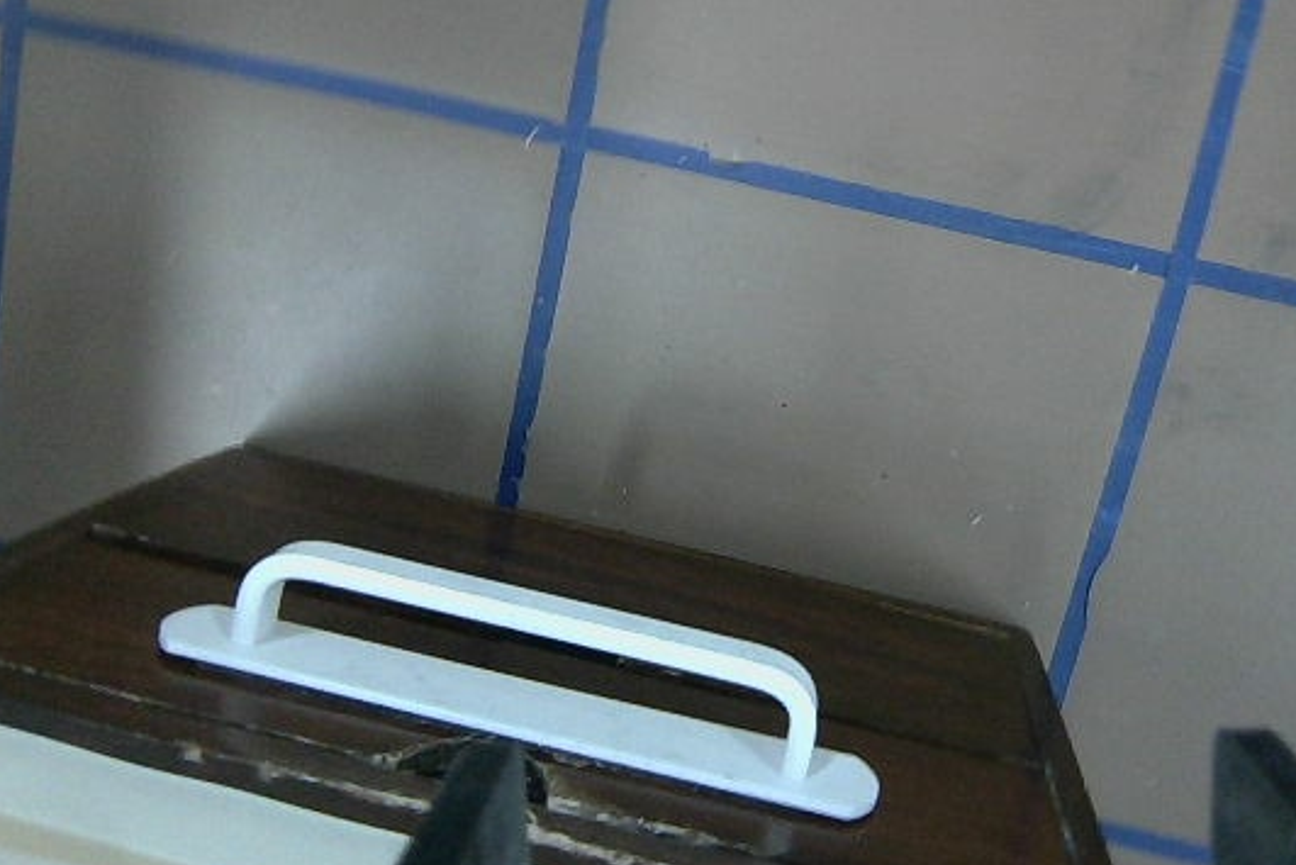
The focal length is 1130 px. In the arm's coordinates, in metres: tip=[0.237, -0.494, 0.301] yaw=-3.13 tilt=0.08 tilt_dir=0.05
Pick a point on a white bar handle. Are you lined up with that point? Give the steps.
White bar handle: pixel (693, 651)
Where the gripper would land: (869, 404)
Error right in the picture ≈ -0.049 m
Error up in the picture ≈ -0.043 m
Picture right, in the arm's axes = (cos(yaw), sin(yaw)) = (cos(-3.13), sin(-3.13)) = (-1.000, -0.012)
Picture up, in the arm's axes = (-sin(yaw), cos(yaw)) = (0.012, -1.000)
Move = error right · picture right + error up · picture up = -0.049 · (-1.000, -0.012) + (-0.043) · (0.012, -1.000) = (0.048, 0.044) m
Target = tip + move = (0.237, -0.494) + (0.048, 0.044) = (0.285, -0.450) m
Length of the move = √(0.048² + 0.044²) = 0.065 m
Lined up (within 0.02 m)? 0.065 ≥ 0.02, so no
